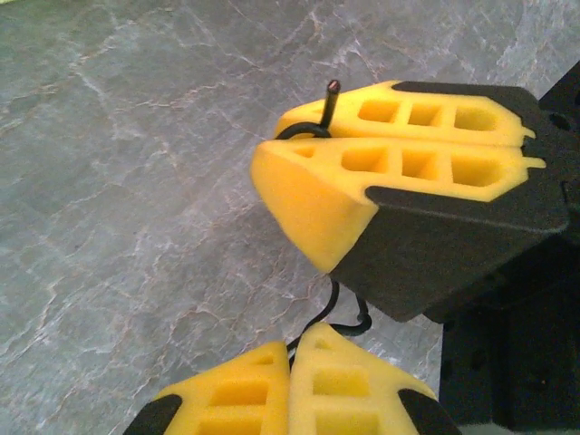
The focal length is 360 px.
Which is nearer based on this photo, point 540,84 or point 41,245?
point 41,245

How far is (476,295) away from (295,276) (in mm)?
111

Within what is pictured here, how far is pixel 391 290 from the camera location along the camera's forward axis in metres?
0.100

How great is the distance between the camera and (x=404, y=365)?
0.209 meters

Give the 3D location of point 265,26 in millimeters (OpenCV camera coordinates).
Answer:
(-12, -114, 212)

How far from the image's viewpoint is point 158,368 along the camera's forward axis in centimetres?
17.6

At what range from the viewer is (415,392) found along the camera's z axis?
6.2 centimetres

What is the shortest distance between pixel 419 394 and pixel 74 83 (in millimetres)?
204

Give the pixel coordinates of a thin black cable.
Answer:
[335,295]

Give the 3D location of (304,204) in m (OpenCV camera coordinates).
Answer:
(0.005, -0.004, 0.091)

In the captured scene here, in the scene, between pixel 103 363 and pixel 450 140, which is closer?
pixel 450 140

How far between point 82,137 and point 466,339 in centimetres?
19.1

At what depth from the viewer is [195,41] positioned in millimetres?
200

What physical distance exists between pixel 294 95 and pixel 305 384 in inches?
7.09

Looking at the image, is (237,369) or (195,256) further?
(195,256)

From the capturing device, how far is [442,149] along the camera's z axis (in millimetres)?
86

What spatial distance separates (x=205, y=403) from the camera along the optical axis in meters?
0.062

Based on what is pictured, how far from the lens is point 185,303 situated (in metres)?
0.183
